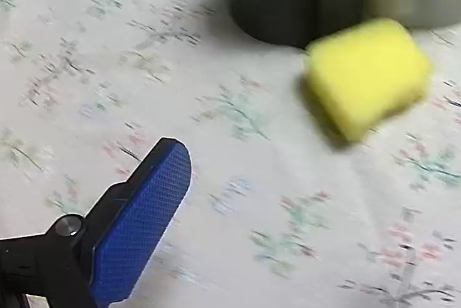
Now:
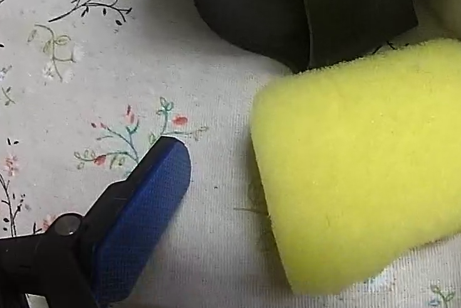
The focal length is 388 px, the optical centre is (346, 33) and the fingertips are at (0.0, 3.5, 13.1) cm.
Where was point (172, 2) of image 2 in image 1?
[224, 27]
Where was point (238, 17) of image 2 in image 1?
[278, 25]
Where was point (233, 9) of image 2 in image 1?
[276, 21]
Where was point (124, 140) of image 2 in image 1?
[225, 102]
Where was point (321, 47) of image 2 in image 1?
[324, 32]
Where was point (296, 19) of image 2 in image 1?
[309, 23]
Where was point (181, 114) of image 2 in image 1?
[255, 81]
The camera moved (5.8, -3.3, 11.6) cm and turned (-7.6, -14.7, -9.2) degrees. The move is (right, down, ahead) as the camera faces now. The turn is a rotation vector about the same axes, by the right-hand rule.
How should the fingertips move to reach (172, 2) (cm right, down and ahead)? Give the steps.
Same point in image 1: (224, 27)
Lens distortion: noticeable, but triangulation still works here
Corrected for the turn = (224, 27) rotated by (7.6, 14.7, 9.2) degrees = (333, -35)
Parallax in x = 333 − 172 = 161 px
Pixels from centre = 333 − 346 = -13 px
Depth = (focal length × move right − pixels from centre × move ahead) / parallax = (388 × 5.8 − (-13) × 11.6) / 161 = (2250.4 − (-150.8)) / 161 = 2401.2 / 161 = 14.9 cm
Right of the camera ≈ -7.2 cm
Down from the camera ≈ -1.3 cm
Offset = (right, down, depth) − fingertips = (-7.2, -1.3, 14.9) − (0.0, 3.5, 13.1) = (-7.2, -4.8, 1.8) cm
Would the fingertips close on that exact spot? no
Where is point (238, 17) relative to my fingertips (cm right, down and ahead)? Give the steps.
Same point in image 1: (278, 25)
Lens distortion: small
Corrected for the turn = (278, 25) rotated by (7.6, 14.7, 9.2) degrees = (384, -29)
Parallax in x = 384 − 238 = 146 px
Pixels from centre = 384 − 346 = 38 px
Depth = (focal length × move right − pixels from centre × move ahead) / parallax = (388 × 5.8 − 38 × 11.6) / 146 = (2250.4 − 440.8) / 146 = 1809.6 / 146 = 12.4 cm
Right of the camera = (x − centre x) × depth / focal length = (238 − 346) × 12.4 / 388 = -3.5 cm
Down from the camera = (y − centre y) × depth / focal length = (17 − 33) × 12.4 / 388 = -0.5 cm
Offset = (right, down, depth) − fingertips = (-3.5, -0.5, 12.4) − (0.0, 3.5, 13.1) = (-3.5, -4.0, -0.7) cm
Would the fingertips close on that exact spot? no
